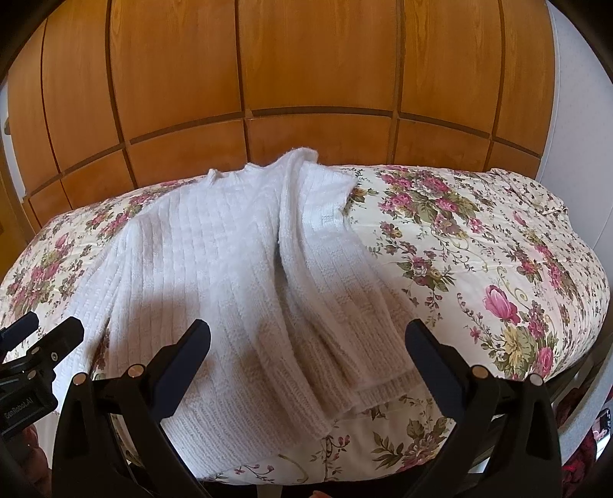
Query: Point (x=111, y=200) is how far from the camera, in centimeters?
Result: 49.5 centimeters
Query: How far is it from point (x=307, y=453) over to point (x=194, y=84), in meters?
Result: 0.715 meters
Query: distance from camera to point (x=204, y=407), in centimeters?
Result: 15.2 centimeters
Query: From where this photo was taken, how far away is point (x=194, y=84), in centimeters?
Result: 42.3 centimeters
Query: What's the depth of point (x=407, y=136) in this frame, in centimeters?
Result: 55.9 centimeters
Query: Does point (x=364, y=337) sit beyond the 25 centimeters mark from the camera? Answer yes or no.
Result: no
